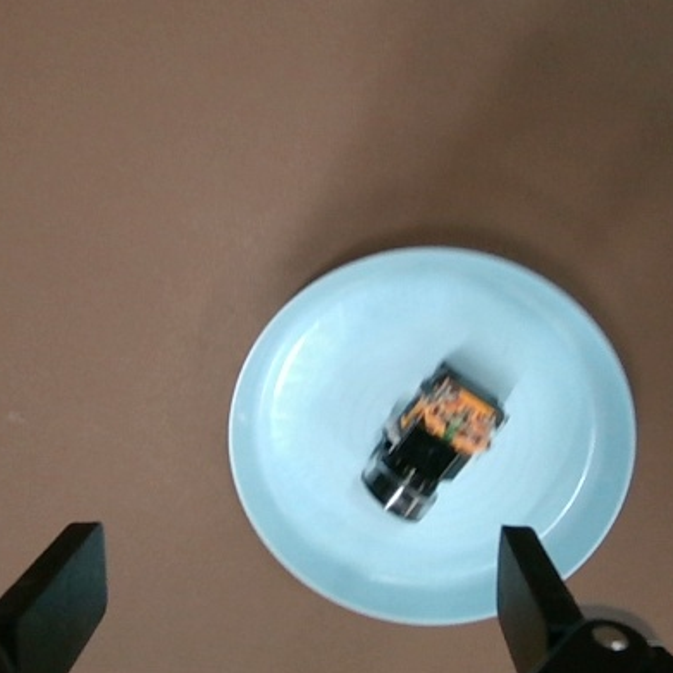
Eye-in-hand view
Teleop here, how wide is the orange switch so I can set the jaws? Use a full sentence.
The orange switch measures 36 mm across.
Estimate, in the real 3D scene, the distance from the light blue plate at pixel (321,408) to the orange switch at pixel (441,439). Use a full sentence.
The distance separating the light blue plate and the orange switch is roughly 62 mm.
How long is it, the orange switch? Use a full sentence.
In the real world, the longest dimension of the orange switch is about 65 mm.
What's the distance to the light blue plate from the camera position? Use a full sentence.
The camera sees the light blue plate at a depth of 317 mm.
